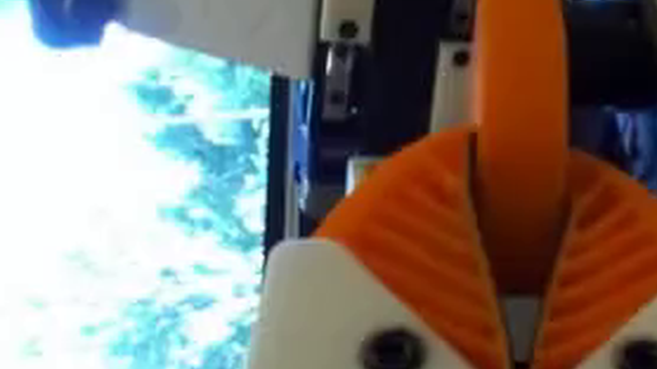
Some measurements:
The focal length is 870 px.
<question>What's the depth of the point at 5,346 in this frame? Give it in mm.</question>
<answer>2575 mm.</answer>
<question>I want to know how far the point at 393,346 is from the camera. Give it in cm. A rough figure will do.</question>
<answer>14 cm.</answer>
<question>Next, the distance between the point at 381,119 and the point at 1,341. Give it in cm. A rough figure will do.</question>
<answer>245 cm.</answer>
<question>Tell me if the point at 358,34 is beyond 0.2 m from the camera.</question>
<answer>Yes.</answer>
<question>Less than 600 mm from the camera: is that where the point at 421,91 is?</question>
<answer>Yes.</answer>
